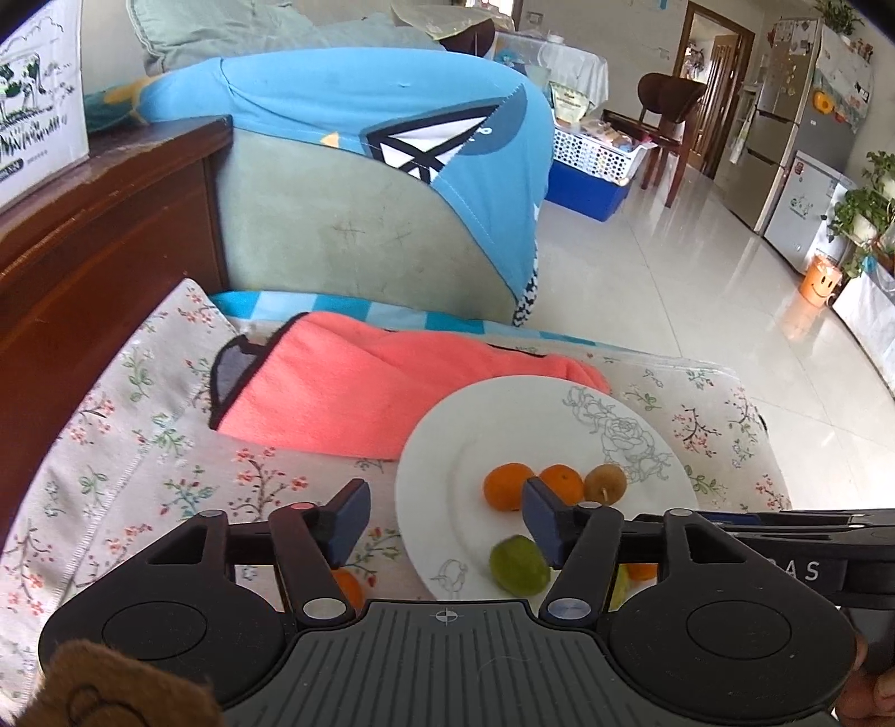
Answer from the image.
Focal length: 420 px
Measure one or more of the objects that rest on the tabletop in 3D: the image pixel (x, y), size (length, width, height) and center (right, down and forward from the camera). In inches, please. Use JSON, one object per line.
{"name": "red cloth", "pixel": [332, 383], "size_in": [10.9, 4.6, 1.6], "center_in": [-0.4, 0.5, 11.8]}

